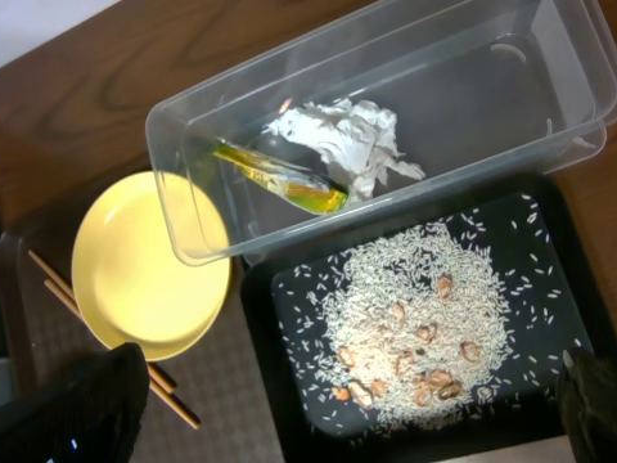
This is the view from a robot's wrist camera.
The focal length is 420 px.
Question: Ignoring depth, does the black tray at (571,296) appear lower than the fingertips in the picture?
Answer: no

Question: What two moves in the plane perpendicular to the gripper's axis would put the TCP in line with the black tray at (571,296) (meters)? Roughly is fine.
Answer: right 0.18 / down 0.11

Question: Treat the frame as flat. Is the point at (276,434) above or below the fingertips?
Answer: below

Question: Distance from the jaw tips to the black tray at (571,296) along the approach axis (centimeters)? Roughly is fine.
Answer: 21

